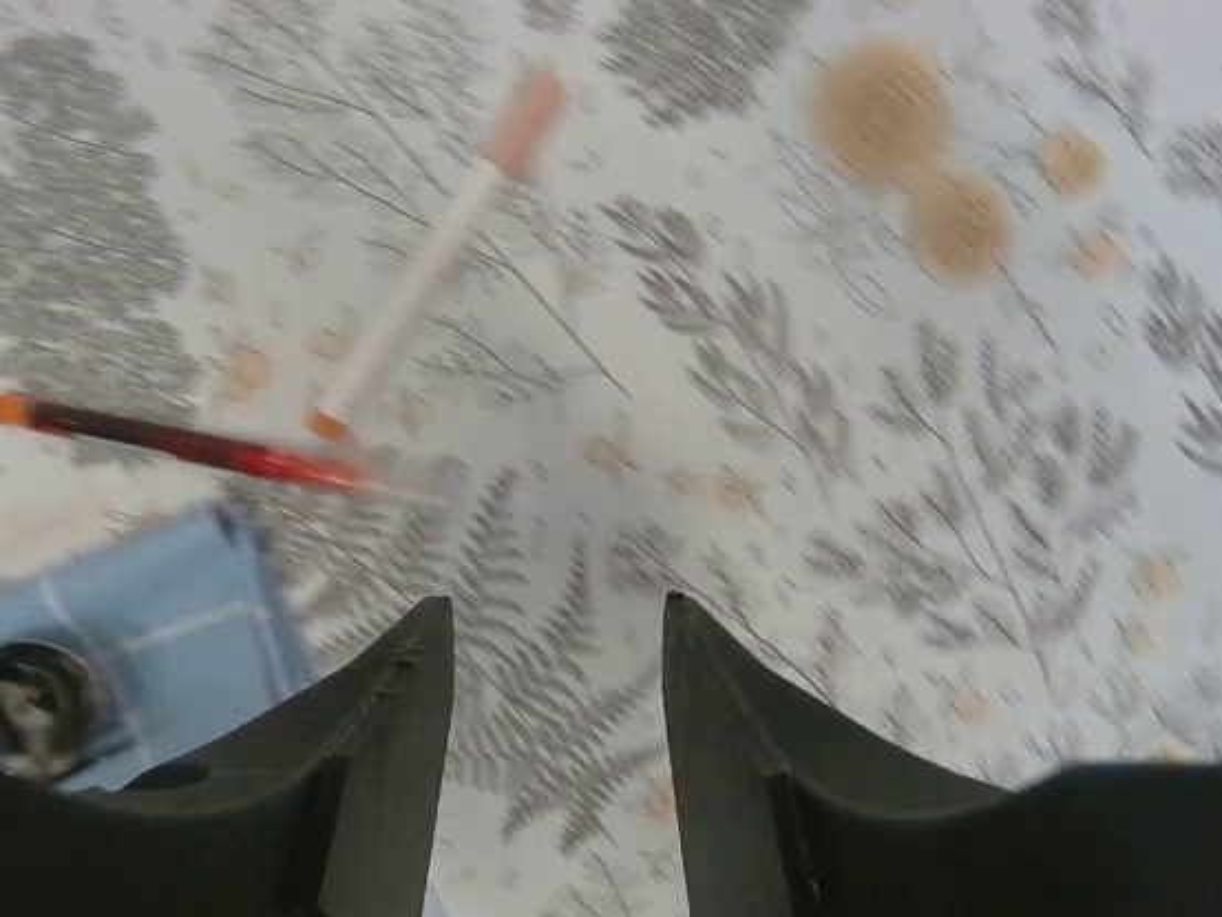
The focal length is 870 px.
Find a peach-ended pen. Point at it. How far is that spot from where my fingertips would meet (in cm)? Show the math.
Where the fingertips would meet: at (558, 616), depth ≈ 14.9 cm
Peach-ended pen: at (524, 120), depth ≈ 25.5 cm
Ahead = object depth - fingertip depth = 25.5 - 14.9 = 10.6 cm
Right of the fingertips ≈ -1.1 cm
Down from the fingertips ≈ -13.2 cm
Straight-line distance = √(ahead² + right² + down²) = √(10.6² + (-1.1)² + (-13.2)²) = 17.0 cm
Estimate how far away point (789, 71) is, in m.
0.253
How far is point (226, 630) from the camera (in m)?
0.253
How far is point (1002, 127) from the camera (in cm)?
25.3
